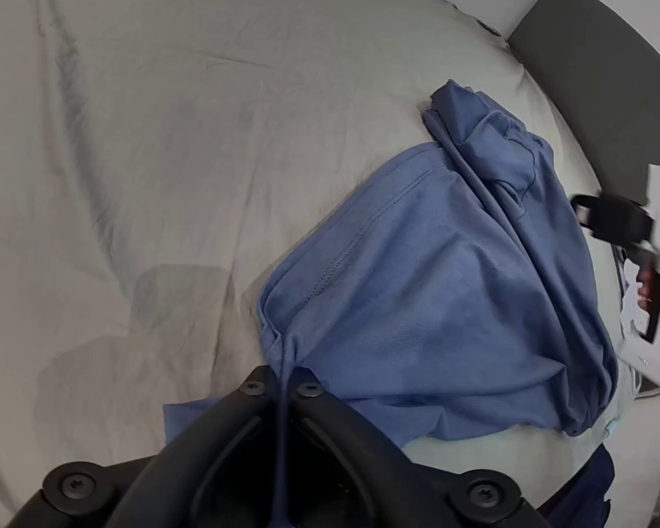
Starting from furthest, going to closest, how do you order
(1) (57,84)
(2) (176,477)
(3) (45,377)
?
(1) (57,84) > (3) (45,377) > (2) (176,477)

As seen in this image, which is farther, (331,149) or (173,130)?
(331,149)

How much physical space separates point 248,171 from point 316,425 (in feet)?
0.503

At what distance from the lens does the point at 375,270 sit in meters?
0.178

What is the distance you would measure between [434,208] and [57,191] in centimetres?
27.0

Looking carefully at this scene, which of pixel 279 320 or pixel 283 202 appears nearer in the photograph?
pixel 279 320

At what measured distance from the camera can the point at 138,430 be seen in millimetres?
104

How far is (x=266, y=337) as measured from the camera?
14.0 cm

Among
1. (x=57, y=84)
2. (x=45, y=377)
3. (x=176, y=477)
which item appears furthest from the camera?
(x=57, y=84)

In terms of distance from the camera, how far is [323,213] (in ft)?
0.609

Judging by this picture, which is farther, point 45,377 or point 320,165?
point 320,165

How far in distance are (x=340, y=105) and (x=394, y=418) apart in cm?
24.4

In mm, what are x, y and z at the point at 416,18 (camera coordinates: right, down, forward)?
(220, -540, 481)

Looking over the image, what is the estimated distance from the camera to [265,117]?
0.640ft

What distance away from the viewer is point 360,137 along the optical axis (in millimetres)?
228

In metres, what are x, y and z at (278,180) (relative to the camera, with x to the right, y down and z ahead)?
(-0.033, -0.054, 0.180)

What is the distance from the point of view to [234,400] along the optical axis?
7.9 centimetres

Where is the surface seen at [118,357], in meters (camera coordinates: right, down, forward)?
(-0.100, 0.048, 0.111)

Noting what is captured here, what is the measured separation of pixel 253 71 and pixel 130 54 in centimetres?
11.7

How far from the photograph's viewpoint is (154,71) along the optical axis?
0.170m

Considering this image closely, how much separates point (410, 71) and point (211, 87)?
10.72 inches

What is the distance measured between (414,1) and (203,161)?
0.843 m

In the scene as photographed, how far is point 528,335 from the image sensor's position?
0.198 meters
